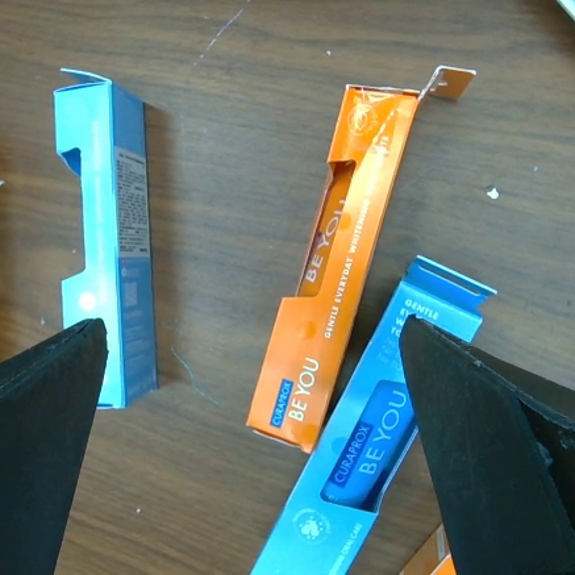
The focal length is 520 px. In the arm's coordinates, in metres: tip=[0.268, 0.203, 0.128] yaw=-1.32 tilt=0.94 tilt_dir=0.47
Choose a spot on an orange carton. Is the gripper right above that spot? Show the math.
Orange carton: pixel (315, 321)
Spot straight below the gripper: (303, 313)
Gap right in the image ≈ 0.004 m
Gap up in the image ≈ -0.003 m
Image right, in the arm's axes = (cos(yaw), sin(yaw)) = (cos(-1.32), sin(-1.32)) = (0.248, -0.969)
Image up, in the arm's axes = (-sin(yaw), cos(yaw)) = (0.969, 0.248)
Move = gap right × image right + gap up × image up = 0.004 × (0.248, -0.969) + (-0.003) × (0.969, 0.248) = (-0.002, -0.005) m
Goal = tip + move = (0.268, 0.203) + (-0.002, -0.005) = (0.266, 0.198) m
Length of the move = √((-0.002)² + (-0.005)²) = 0.005 m
Lined up (within 0.02 m)? 0.005 < 0.02, so yes
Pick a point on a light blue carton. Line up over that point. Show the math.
Light blue carton: pixel (101, 141)
Spot straight below the gripper: (303, 313)
Gap right in the image ≈ -0.098 m
Gap up in the image ≈ 0.081 m
Image right, in the arm's axes = (cos(yaw), sin(yaw)) = (cos(-1.32), sin(-1.32)) = (0.248, -0.969)
Image up, in the arm's axes = (-sin(yaw), cos(yaw)) = (0.969, 0.248)
Move = gap right × image right + gap up × image up = -0.098 × (0.248, -0.969) + 0.081 × (0.969, 0.248) = (0.054, 0.115) m
Goal = tip + move = (0.268, 0.203) + (0.054, 0.115) = (0.322, 0.318) m
Length of the move = √(0.054² + 0.115²) = 0.127 m
Lined up to begin with (within 0.02 m)? 0.127 ≥ 0.02, so no
